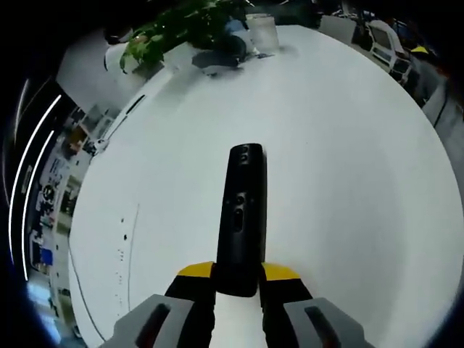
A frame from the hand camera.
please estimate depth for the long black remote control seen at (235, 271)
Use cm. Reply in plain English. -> The range from the camera to the long black remote control seen at (235, 271) is 11.8 cm.
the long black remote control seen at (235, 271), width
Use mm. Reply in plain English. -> The breadth of the long black remote control seen at (235, 271) is about 42 mm.
